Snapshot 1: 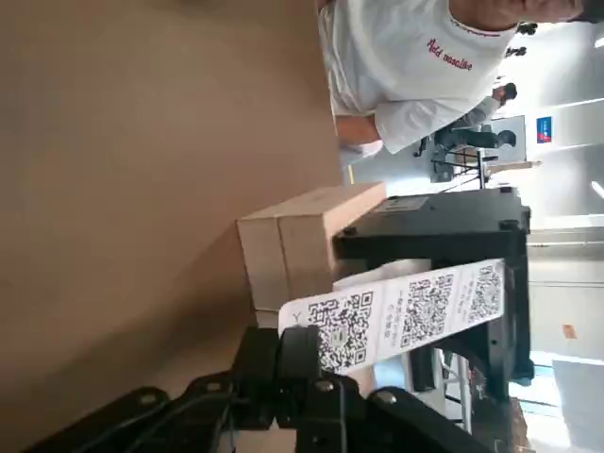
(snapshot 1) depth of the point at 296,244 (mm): 340
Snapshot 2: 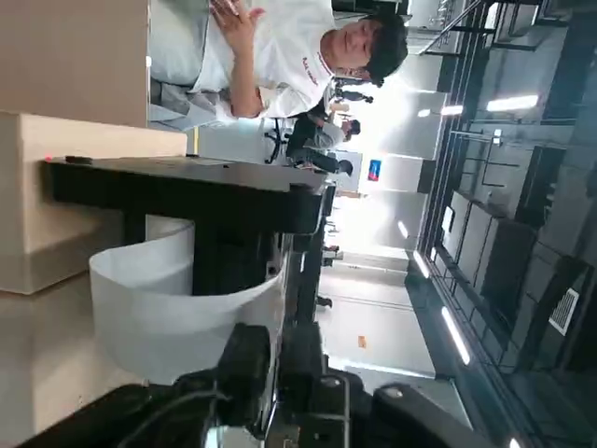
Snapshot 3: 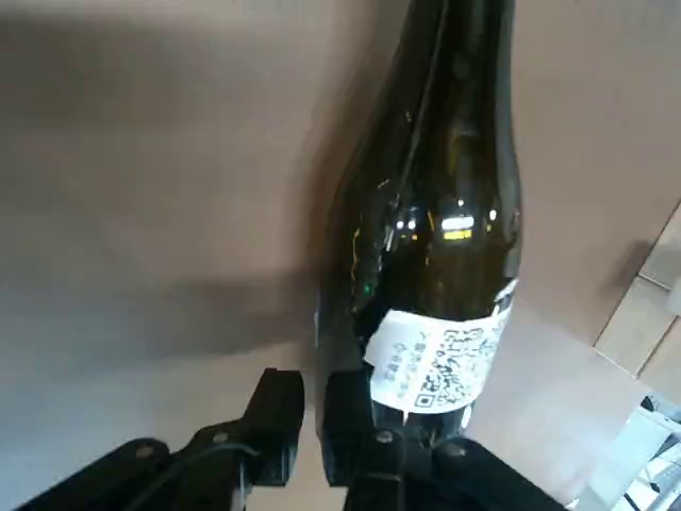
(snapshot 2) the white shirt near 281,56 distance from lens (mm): 1133
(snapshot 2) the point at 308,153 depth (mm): 4656
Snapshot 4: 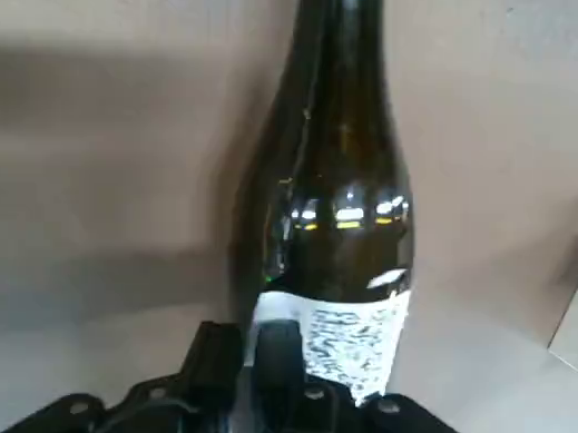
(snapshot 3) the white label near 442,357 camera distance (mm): 158
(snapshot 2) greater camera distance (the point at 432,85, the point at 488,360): point at 432,85
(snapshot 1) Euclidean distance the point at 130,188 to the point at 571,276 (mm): 6809
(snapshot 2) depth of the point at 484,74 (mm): 5920
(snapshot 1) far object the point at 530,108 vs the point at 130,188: point at 530,108
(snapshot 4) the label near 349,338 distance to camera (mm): 171
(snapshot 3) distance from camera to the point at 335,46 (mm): 166
